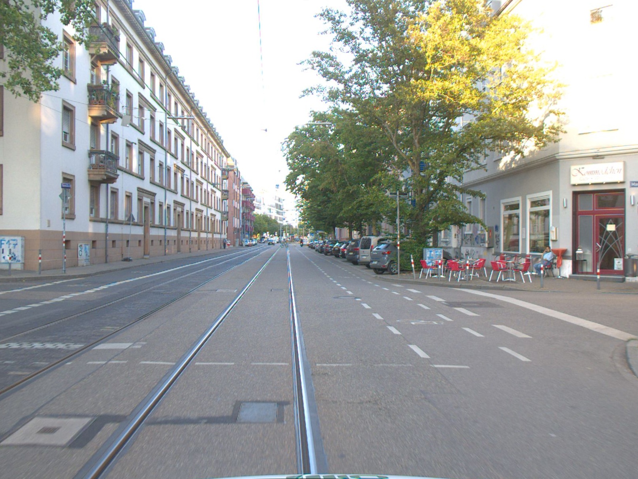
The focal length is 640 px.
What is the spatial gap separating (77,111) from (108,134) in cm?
544

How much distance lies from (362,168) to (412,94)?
20.0 metres

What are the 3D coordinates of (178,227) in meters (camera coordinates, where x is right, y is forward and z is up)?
(-13.36, 60.68, 1.11)

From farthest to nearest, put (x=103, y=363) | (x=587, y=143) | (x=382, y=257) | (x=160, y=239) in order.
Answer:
(x=160, y=239), (x=382, y=257), (x=587, y=143), (x=103, y=363)

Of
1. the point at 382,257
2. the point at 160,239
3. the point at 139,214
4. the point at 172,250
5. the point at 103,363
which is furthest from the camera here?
the point at 172,250

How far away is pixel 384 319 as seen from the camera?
486 inches

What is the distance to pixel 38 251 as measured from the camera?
2701 cm

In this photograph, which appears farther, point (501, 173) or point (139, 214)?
point (139, 214)

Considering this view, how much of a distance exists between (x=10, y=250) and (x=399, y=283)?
569 inches

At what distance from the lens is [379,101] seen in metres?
28.6

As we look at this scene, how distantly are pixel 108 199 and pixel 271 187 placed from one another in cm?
1427

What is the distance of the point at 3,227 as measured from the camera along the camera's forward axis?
2692 centimetres

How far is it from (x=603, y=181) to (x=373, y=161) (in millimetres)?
19848

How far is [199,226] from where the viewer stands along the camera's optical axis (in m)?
76.9

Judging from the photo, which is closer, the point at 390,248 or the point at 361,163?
the point at 390,248

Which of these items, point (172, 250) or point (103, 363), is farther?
point (172, 250)

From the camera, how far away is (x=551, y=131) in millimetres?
22494

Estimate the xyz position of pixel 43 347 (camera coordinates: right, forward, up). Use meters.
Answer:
(-3.95, 9.14, -1.47)

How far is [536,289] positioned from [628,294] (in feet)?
9.63

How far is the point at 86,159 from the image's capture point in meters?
33.0

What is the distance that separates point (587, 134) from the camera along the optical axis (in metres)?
24.7

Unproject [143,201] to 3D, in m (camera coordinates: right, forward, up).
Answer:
(-12.73, 46.32, 2.60)

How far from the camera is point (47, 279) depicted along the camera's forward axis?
79.8 ft
